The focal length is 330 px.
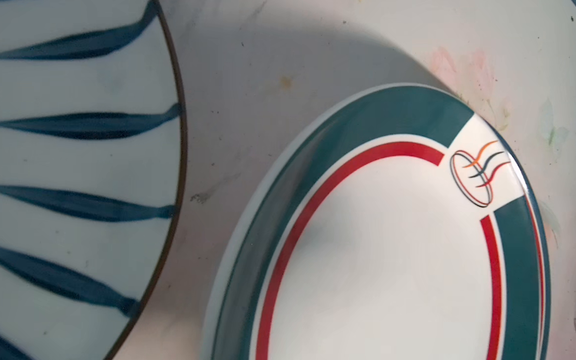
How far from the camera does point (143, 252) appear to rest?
0.111m

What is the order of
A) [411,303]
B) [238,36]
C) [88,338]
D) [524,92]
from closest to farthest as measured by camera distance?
[88,338]
[238,36]
[411,303]
[524,92]

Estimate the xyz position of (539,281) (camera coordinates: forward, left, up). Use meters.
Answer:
(0.188, -0.157, -0.059)

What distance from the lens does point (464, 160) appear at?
6.90 inches

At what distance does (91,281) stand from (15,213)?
0.091 feet

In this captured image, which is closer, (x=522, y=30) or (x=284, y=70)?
(x=284, y=70)

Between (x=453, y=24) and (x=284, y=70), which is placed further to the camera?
(x=453, y=24)

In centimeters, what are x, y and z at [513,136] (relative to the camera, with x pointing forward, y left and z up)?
(22.4, -16.2, 2.8)

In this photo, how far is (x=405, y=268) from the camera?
166 millimetres

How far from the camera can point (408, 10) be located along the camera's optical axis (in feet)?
0.616

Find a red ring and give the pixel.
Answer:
(371,290)

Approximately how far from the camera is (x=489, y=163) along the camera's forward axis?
0.586 feet

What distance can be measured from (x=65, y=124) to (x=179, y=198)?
0.131 feet

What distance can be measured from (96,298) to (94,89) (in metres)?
0.062

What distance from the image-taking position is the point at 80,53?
0.114 meters

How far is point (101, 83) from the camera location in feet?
0.376

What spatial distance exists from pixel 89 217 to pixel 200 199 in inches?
1.43

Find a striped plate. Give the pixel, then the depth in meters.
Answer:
(14, 138), 0.107 meters

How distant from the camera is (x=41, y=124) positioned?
0.109 metres
